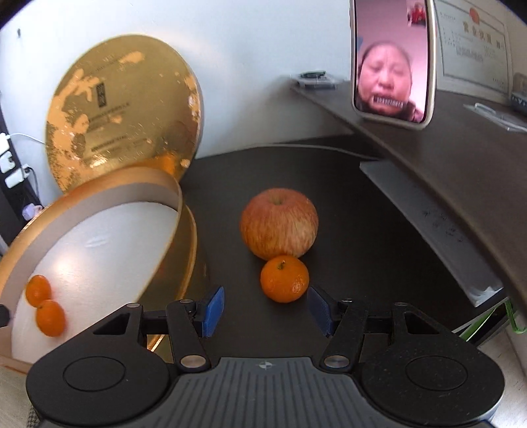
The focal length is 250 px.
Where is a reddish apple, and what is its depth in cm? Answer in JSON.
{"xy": [279, 223], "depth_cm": 22.5}
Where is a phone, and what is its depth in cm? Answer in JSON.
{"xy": [394, 55], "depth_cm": 15.8}
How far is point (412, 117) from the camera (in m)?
0.178
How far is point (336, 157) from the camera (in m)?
0.432
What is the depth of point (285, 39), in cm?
37.1
